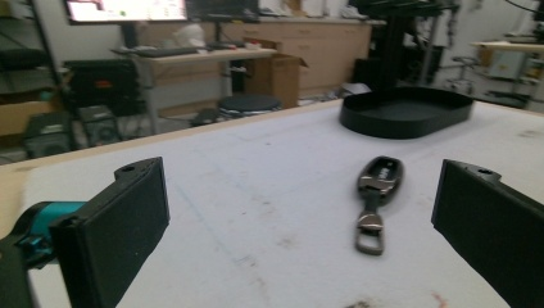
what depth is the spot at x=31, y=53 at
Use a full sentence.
The spot at x=31, y=53 sits 228.9 centimeters from the camera.

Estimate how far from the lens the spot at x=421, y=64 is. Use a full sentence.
The spot at x=421, y=64 is at a depth of 370.0 centimeters.

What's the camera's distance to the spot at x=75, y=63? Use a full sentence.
The spot at x=75, y=63 has a depth from the camera of 230.7 centimeters.

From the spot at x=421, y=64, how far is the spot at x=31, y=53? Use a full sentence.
A straight line from the spot at x=421, y=64 to the spot at x=31, y=53 would be 424.5 centimeters long.

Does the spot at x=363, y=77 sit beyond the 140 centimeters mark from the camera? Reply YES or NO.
YES.

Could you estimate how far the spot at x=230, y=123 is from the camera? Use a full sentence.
Looking through the camera, the spot at x=230, y=123 is about 48.0 centimeters away.

